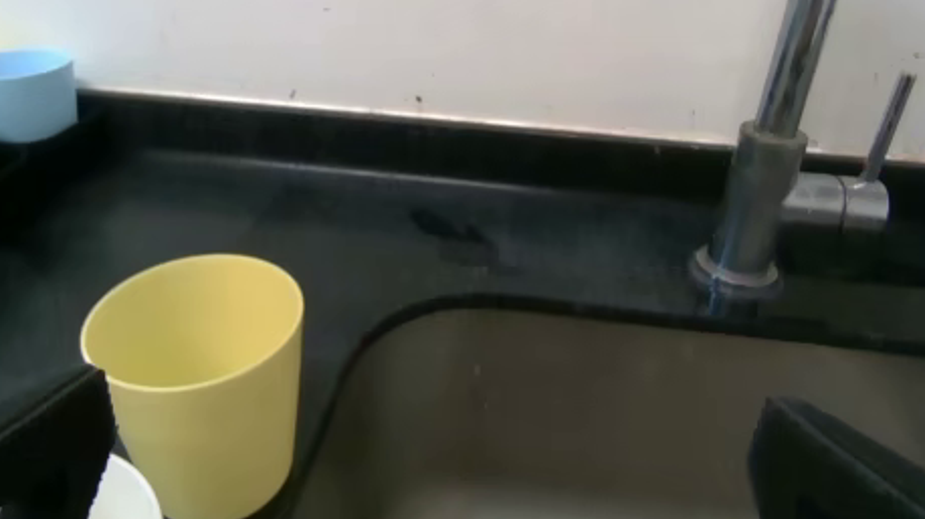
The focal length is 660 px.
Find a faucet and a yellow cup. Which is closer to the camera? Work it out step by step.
Faucet: at (778, 196), depth ≈ 37.5 cm
Yellow cup: at (188, 336), depth ≈ 27.2 cm
Compare the depths: 27.2 < 37.5
Answer: yellow cup
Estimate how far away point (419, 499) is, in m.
0.420
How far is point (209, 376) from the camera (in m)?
0.281
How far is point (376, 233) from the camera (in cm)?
45.2
